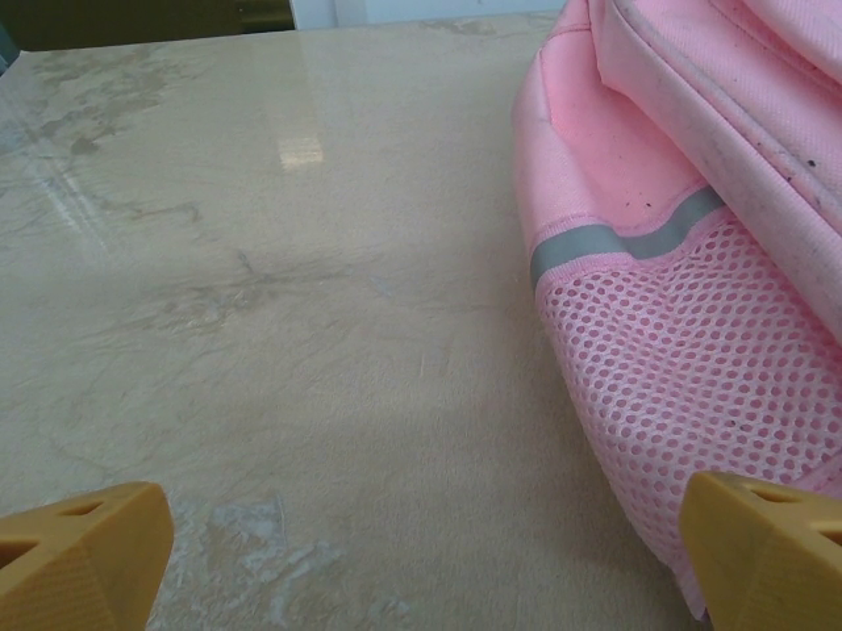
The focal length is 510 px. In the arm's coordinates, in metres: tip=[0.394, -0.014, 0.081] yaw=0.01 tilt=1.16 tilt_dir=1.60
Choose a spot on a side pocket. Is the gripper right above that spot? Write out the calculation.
Side pocket: pixel (684, 408)
Where the gripper would land: (428, 584)
Offset right in the image ≈ 0.063 m
Offset up in the image ≈ 0.027 m
Image right, in the arm's axes = (cos(yaw), sin(yaw)) = (cos(0.01), sin(0.01)) = (1.000, 0.010)
Image up, in the arm's axes = (-sin(yaw), cos(yaw)) = (-0.010, 1.000)
Move = offset right · image right + offset up · image up = 0.063 · (1.000, 0.010) + 0.027 · (-0.010, 1.000) = (0.063, 0.028) m
Target = tip + move = (0.394, -0.014) + (0.063, 0.028) = (0.457, 0.014) m
Length of the move = √(0.063² + 0.028²) = 0.069 m
Lined up (within 0.02 m)? 0.069 ≥ 0.02, so no
